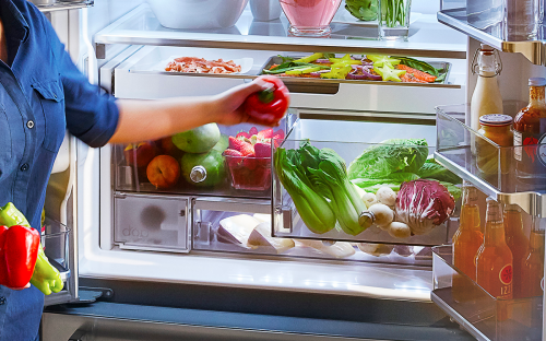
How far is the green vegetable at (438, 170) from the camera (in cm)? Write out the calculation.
Edge pixels: (427, 159), (460, 183)
Real size ≈ 8.3 cm
Apparent size = √((460 - 427)² + (183 - 159)²) = 41 px
Focal length ≈ 1280 px
Distance = focal length · real size / apparent size = 1280 · 8.3 / 41 = 259.1 cm
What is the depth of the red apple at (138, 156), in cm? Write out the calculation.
Edge pixels: (123, 153), (156, 153)
Real size ≈ 7.4 cm
Apparent size = 156 - 123 = 33 px
Distance = focal length · real size / apparent size = 1280 · 7.4 / 33 = 287.0 cm
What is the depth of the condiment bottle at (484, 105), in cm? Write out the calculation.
Edge pixels: (475, 52), (475, 153)
Real size ≈ 18.7 cm
Apparent size = 153 - 52 = 101 px
Distance = focal length · real size / apparent size = 1280 · 18.7 / 101 = 237.0 cm
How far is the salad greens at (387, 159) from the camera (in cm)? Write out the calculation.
Edge pixels: (348, 166), (428, 153)
Real size ≈ 16.5 cm
Apparent size = √((428 - 348)² + (166 - 153)²) = 81 px
Distance = focal length · real size / apparent size = 1280 · 16.5 / 81 = 260.7 cm
